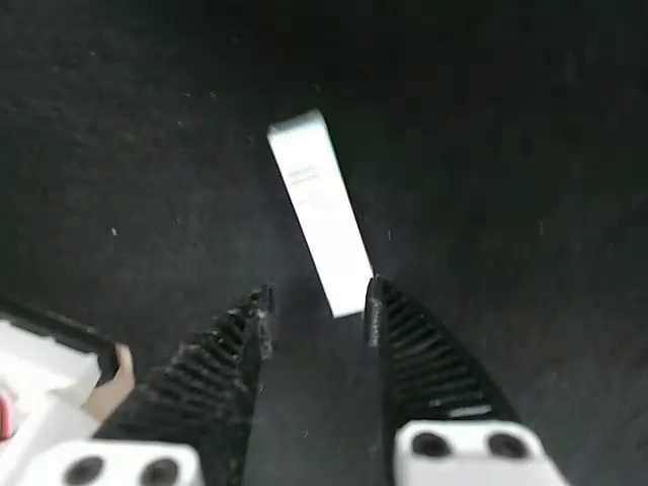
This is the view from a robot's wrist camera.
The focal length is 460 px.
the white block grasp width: 17 mm.
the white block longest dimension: 68 mm.
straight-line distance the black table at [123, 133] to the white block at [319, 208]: 61 mm.
